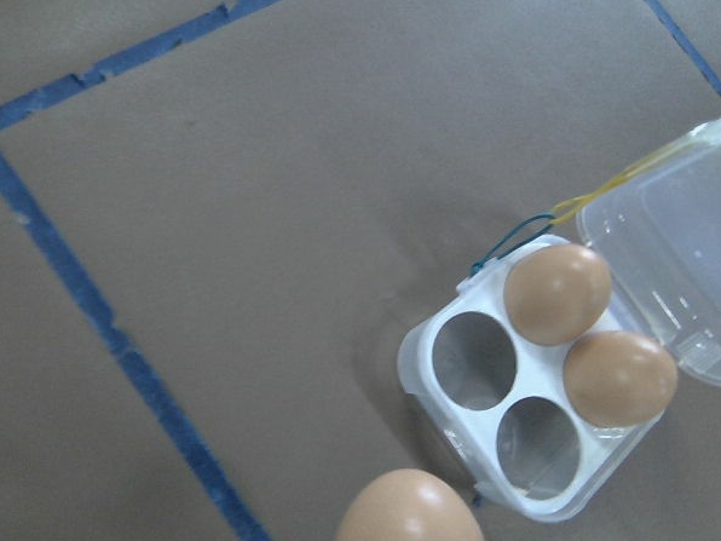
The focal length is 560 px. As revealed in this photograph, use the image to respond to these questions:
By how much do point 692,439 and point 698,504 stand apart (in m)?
0.032

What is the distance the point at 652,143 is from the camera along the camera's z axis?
342mm

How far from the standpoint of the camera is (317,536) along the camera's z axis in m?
0.233

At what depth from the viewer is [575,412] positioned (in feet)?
0.816

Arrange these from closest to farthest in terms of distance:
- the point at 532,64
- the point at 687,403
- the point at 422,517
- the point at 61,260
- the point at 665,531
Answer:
the point at 422,517, the point at 61,260, the point at 665,531, the point at 687,403, the point at 532,64

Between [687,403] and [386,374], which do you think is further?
[687,403]

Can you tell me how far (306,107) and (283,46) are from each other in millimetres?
35

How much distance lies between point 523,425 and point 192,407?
15.2 centimetres

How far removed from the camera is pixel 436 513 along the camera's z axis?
0.487 feet

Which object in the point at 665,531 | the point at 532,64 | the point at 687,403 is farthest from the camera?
the point at 532,64

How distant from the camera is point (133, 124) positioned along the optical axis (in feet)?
0.843

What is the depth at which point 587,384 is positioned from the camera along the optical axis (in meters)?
0.243

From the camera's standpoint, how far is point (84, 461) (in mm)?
217

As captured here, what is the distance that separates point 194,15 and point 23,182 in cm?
11.5

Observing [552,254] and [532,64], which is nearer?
[552,254]

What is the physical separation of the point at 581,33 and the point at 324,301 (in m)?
0.241

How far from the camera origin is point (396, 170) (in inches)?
11.35

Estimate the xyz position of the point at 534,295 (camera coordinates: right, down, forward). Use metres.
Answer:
(0.075, 0.011, 0.242)

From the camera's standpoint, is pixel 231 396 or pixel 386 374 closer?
pixel 231 396

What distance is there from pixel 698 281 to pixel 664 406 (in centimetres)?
6.2

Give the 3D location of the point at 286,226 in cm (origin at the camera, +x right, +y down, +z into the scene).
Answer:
(-3.5, -2.0, 26.4)

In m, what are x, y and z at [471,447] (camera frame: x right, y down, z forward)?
(0.046, 0.073, 0.232)

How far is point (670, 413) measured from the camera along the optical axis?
0.296 metres
